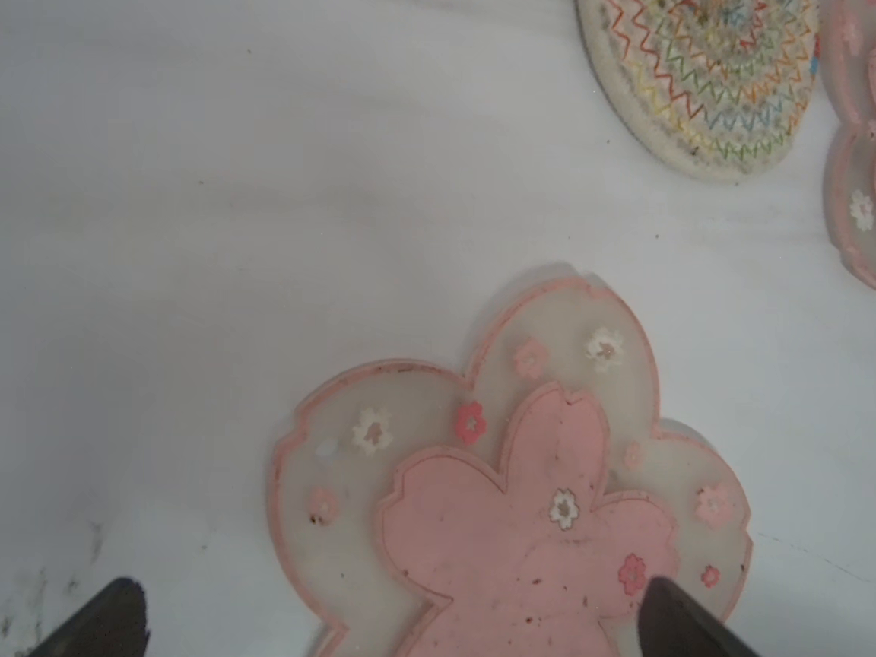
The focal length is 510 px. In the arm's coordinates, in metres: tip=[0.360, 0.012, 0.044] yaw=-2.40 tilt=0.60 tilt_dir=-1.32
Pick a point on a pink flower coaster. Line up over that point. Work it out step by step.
Pink flower coaster: at (484, 508)
Spot straight below the gripper: (341, 544)
Gap right in the image ≈ 0.041 m
Gap up in the image ≈ 0.005 m
Image right, in the arm's axes = (cos(yaw), sin(yaw)) = (cos(-2.40), sin(-2.40)) = (-0.737, -0.675)
Image up, in the arm's axes = (-sin(yaw), cos(yaw)) = (0.675, -0.737)
Move = gap right · image right + gap up · image up = 0.041 · (-0.737, -0.675) + 0.005 · (0.675, -0.737) = (-0.027, -0.031) m
New position = tip + move = (0.360, 0.012) + (-0.027, -0.031) = (0.333, -0.019) m
Length of the move = √((-0.027)² + (-0.031)²) = 0.041 m
Lined up before the move (within 0.02 m)? 0.041 ≥ 0.02, so no
